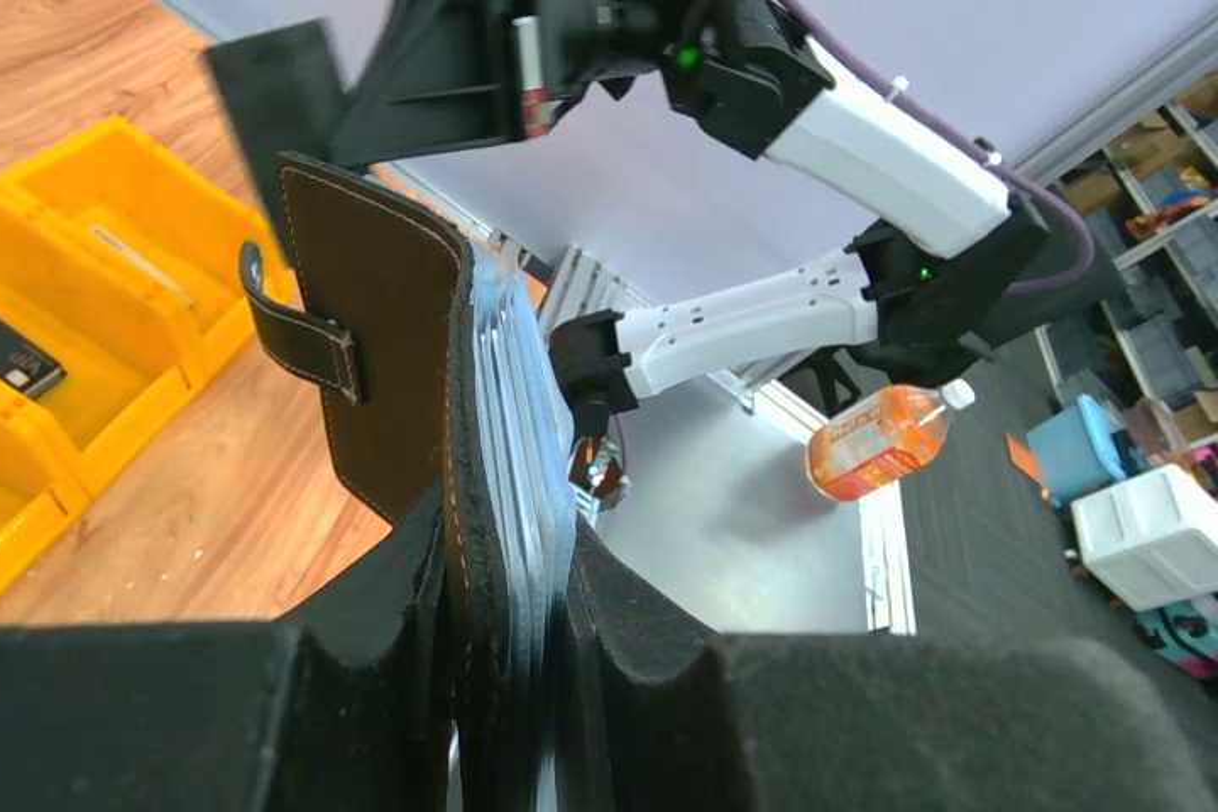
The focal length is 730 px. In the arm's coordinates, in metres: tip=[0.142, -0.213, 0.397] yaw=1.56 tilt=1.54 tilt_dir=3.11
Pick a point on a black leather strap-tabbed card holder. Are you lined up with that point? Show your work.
Black leather strap-tabbed card holder: pixel (378, 252)
Going straight down, the gripper lands at: (194, 799)
Error right in the image: about -0.038 m, after correcting for the viewing angle (in raw pixels, the point is right of the landing spot)
Error up in the image: about 0.052 m
Image right, in the arm's axes = (cos(yaw), sin(yaw)) = (cos(1.56), sin(1.56)) = (0.011, 1.000)
Image up, in the arm's axes = (-sin(yaw), cos(yaw)) = (-1.000, 0.011)
Move = error right * image right + error up * image up = -0.038 * (0.011, 1.000) + 0.052 * (-1.000, 0.011) = (-0.052, -0.037) m
Goal = tip + move = (0.142, -0.213) + (-0.052, -0.037) = (0.090, -0.250) m
Distance to move = sqrt((-0.052)^2 + (-0.037)^2) = 0.064 m
Lined up (within 0.02 m)? 0.064 >= 0.02, so no
